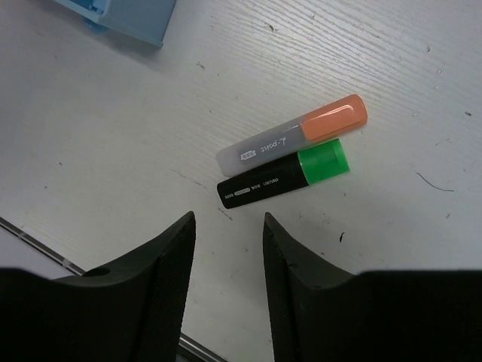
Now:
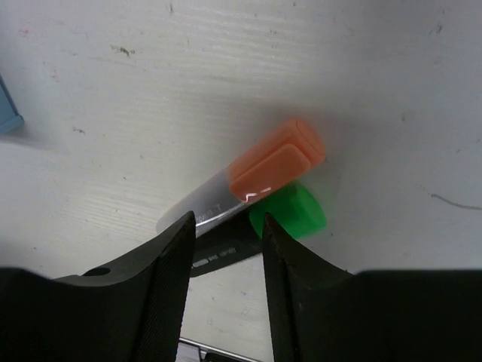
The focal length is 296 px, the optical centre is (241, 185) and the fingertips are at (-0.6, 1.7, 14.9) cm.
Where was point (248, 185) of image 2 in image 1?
[313, 126]
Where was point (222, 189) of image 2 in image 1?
[293, 127]
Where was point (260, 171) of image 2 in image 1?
[325, 118]
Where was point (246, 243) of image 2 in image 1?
[291, 171]
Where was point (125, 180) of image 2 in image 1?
[210, 113]
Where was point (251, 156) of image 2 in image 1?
[322, 110]
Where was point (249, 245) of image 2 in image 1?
[292, 175]
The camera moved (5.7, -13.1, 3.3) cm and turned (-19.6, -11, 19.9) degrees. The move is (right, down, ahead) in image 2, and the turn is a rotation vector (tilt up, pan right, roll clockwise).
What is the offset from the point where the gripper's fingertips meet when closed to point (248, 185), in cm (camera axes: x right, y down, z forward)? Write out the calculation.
Same point in image 1: (313, 126)
Lens distortion: small
Corrected for the turn = (313, 126) rotated by (19.6, 11, -19.9) degrees = (343, -38)
Shift in y = -38 - 185 = -223 px
Pixels from centre = -38 - 185 = -223 px
Depth = (focal length * move down - pixels from centre * move ahead) / shift = (296 * (-13.1) - (-223) * 3.3) / (-223) = (-3877.6 - (-735.9)) / (-223) = -3141.7 / (-223) = 14.1 cm
Right of the camera = (x - centre x) * depth / focal length = (248 - 241) * 14.1 / 296 = 0.3 cm
Down from the camera = (y - centre y) * depth / focal length = (185 - 185) * 14.1 / 296 = 0.0 cm
From the fingertips = (right, down, depth) - fingertips = (0.3, 0.0, 14.1) - (-0.6, 1.7, 14.9) = (0.9, -1.7, -0.8) cm
Between the fingers? maybe
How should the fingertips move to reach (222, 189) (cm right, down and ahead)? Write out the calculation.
Same point in image 1: (293, 127)
Lens distortion: small
Corrected for the turn = (293, 127) rotated by (19.6, 11, -19.9) degrees = (319, -25)
Shift in y = -25 - 189 = -214 px
Pixels from centre = -25 - 185 = -210 px
Depth = (focal length * move down - pixels from centre * move ahead) / shift = (296 * (-13.1) - (-210) * 3.3) / (-214) = (-3877.6 - (-693)) / (-214) = -3184.6 / (-214) = 14.9 cm
Right of the camera = (x - centre x) * depth / focal length = (222 - 241) * 14.9 / 296 = -1.0 cm
Down from the camera = (y - centre y) * depth / focal length = (189 - 185) * 14.9 / 296 = 0.2 cm
From the fingertips = (right, down, depth) - fingertips = (-1.0, 0.2, 14.9) - (-0.6, 1.7, 14.9) = (-0.4, -1.5, 0.0) cm
Between the fingers? maybe
